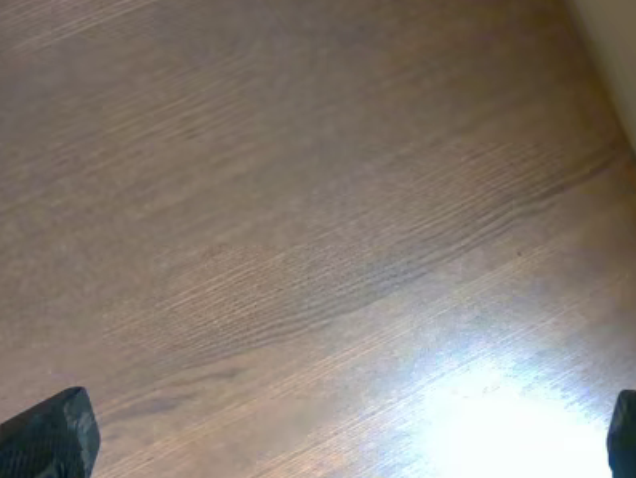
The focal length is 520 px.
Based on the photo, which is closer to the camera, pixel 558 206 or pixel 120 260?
pixel 120 260

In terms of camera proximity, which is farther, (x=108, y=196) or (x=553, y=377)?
(x=553, y=377)

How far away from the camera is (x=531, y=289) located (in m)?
0.412

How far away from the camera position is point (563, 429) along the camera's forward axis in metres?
0.413

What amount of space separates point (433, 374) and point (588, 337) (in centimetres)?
13.6

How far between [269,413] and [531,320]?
21.8cm

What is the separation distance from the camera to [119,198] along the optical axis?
0.386 meters

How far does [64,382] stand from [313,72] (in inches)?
11.35

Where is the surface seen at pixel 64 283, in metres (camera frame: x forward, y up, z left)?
(0.382, -0.031, 0.179)

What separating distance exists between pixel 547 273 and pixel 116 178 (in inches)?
13.46

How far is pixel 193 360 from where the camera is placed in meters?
0.388

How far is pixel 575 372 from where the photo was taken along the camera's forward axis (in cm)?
41.5

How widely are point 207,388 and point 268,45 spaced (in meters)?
0.260

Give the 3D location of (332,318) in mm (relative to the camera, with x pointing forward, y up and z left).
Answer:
(398, -60, -12)

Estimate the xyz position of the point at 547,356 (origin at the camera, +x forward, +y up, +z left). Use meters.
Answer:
(0.413, -0.096, -0.187)

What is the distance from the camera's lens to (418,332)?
1.324 ft

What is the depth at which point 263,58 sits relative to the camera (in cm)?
39.6

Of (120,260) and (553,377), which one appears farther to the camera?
(553,377)

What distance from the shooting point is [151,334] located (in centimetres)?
38.6

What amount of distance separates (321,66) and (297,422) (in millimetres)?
271

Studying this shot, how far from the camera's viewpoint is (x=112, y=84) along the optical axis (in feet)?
1.266
